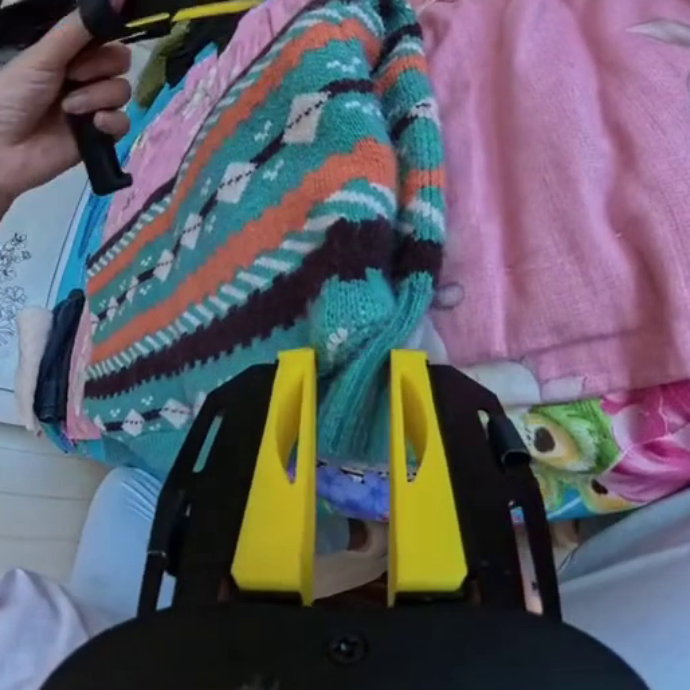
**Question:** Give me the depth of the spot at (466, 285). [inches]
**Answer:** 7.2 inches or so.

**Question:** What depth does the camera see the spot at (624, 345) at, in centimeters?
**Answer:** I'd estimate 13.7 centimeters.

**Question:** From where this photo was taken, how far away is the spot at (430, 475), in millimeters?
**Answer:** About 76 millimeters.

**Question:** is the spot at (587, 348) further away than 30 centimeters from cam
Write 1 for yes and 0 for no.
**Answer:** 0

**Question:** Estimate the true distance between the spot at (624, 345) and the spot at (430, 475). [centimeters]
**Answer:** 12.3 centimeters or so.

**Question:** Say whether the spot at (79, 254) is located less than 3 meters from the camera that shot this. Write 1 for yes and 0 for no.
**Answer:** 1

